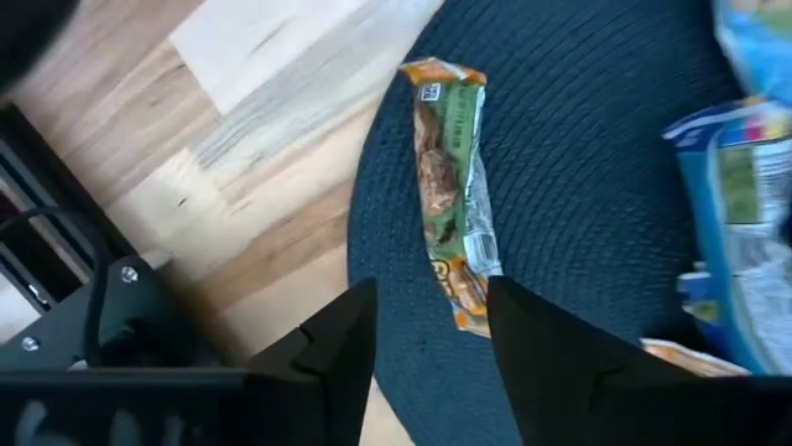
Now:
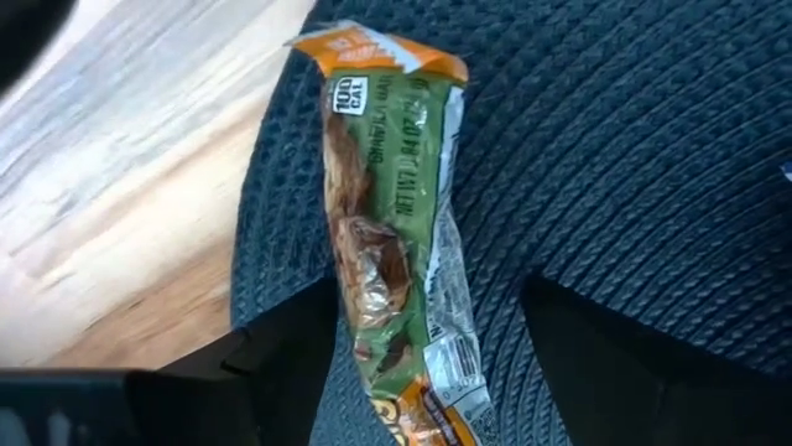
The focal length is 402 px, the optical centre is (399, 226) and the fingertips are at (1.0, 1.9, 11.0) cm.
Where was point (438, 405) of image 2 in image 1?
[471, 271]
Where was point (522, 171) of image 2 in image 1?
[519, 135]
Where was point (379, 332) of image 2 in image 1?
[440, 217]
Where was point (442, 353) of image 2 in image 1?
[474, 242]
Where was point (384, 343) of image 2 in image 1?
[442, 224]
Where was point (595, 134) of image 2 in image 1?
[559, 113]
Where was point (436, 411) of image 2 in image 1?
[469, 274]
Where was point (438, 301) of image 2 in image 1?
[472, 206]
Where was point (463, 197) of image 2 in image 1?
[486, 151]
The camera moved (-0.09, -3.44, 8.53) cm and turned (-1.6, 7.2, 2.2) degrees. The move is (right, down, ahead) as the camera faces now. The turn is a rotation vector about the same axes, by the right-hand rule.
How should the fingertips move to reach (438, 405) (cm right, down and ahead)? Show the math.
Same point in image 1: (471, 271)
Lens distortion: small
Corrected for the turn = (471, 271) rotated by (1.6, -7.2, -2.2) degrees = (421, 257)
Disparity in y = 257 − 405 = -148 px
Pixels from centre = 257 − 226 = 31 px
Depth = (focal length × move down − pixels from centre × move ahead) ÷ disparity = (402 × (-3.44) − 31 × 8.53) ÷ (-148) = (-1382.88 − 264.43) ÷ (-148) = -1647.31 ÷ (-148) = 11.1 cm
Right of the camera = (x − centre x) × depth ÷ focal length = (438 − 399) × 11.1 ÷ 402 = 1.1 cm
Down from the camera = (y − centre y) × depth ÷ focal length = (405 − 226) × 11.1 ÷ 402 = 4.9 cm
Offset = (right, down, depth) − fingertips = (1.1, 4.9, 11.1) − (1.0, 1.9, 11.0) = (0.1, 3.0, 0.1) cm
Is that point where the fingertips would close? no
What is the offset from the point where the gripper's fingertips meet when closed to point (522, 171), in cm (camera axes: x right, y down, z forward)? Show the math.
Same point in image 1: (519, 135)
Lens distortion: small
Corrected for the turn = (519, 135) rotated by (1.6, -7.2, -2.2) degrees = (463, 122)
Disparity in x = 463 − 522 = -59 px
Pixels from centre = 463 − 399 = 64 px
Depth = (focal length × move right − pixels from centre × move ahead) ÷ disparity = (402 × (-0.09) − 64 × 8.53) ÷ (-59) = (-36.18 − 545.92) ÷ (-59) = -582.1 ÷ (-59) = 9.9 cm
Right of the camera = (x − centre x) × depth ÷ focal length = (522 − 399) × 9.9 ÷ 402 = 3.0 cm
Down from the camera = (y − centre y) × depth ÷ focal length = (171 − 226) × 9.9 ÷ 402 = -1.4 cm
Offset = (right, down, depth) − fingertips = (3.0, -1.4, 9.9) − (1.0, 1.9, 11.0) = (2.0, -3.3, -1.1) cm
Is that point where the fingertips would close? no
